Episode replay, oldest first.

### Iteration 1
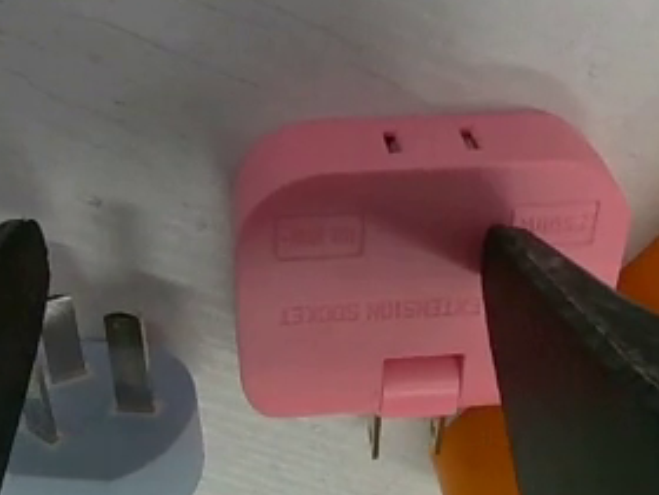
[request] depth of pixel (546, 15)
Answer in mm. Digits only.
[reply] 147

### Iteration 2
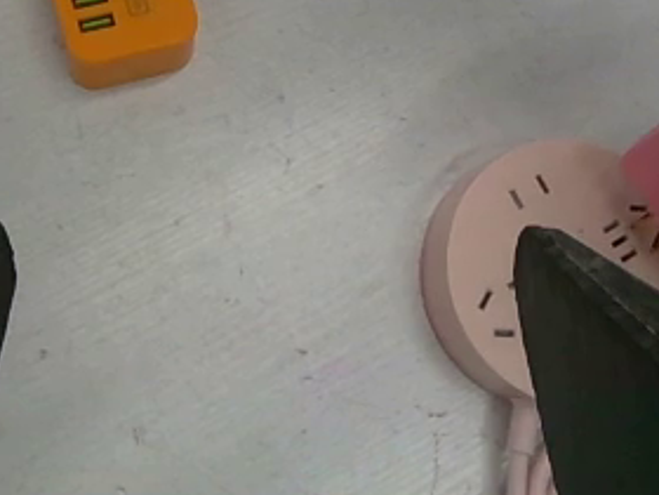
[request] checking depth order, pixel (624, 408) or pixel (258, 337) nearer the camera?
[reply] pixel (624, 408)
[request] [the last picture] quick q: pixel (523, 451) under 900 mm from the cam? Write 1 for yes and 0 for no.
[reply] 1
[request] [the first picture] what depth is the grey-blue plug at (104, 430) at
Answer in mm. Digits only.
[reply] 159
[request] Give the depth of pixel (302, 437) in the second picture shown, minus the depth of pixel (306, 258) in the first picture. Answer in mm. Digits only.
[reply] 202
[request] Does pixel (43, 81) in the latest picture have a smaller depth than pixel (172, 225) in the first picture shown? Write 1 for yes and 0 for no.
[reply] 0
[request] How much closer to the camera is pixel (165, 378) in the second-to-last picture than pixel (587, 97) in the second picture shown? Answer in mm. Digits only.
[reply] 229
